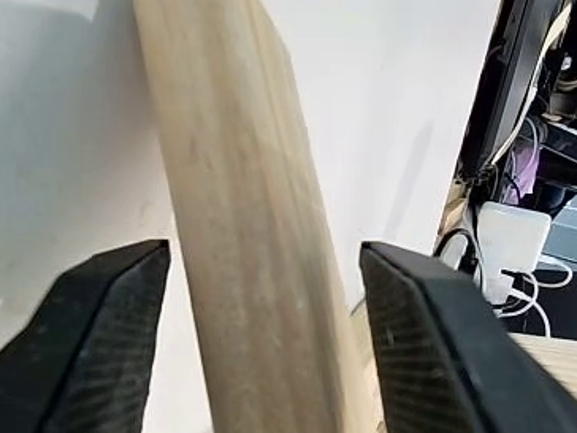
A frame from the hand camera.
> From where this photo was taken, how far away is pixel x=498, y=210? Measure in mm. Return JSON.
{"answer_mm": 637}
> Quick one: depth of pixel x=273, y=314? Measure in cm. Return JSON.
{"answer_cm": 8.4}
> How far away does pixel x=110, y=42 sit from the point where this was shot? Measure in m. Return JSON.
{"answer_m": 0.096}
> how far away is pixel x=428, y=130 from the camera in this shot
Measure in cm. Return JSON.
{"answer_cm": 33.9}
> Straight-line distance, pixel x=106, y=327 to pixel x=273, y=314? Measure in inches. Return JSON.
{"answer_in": 1.1}
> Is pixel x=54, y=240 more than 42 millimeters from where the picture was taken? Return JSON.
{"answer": true}
